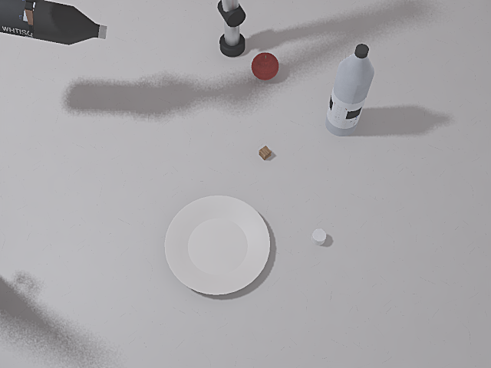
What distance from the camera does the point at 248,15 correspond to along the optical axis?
1713 millimetres

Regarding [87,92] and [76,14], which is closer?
[76,14]

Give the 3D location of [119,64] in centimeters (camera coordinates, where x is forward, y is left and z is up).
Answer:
(162.4, 37.3, 35.3)

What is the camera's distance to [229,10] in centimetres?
148.4

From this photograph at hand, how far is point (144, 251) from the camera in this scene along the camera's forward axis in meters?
1.36

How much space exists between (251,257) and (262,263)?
37 millimetres

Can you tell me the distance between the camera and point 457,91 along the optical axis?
1.59 meters

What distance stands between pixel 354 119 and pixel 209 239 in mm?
493

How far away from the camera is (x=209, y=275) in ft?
4.37

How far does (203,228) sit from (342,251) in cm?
35.3

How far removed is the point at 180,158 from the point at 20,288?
20.23 inches

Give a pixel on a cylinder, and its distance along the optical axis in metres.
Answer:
[318, 237], 1.354 metres

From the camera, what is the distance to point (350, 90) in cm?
133.1

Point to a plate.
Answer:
(217,244)

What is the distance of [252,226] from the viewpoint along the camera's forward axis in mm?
1381

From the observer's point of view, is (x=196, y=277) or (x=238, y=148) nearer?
(x=196, y=277)

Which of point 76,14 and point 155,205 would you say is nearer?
point 76,14

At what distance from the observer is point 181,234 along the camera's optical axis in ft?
4.51

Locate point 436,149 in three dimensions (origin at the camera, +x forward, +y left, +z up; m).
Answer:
(1.499, -0.523, 0.093)
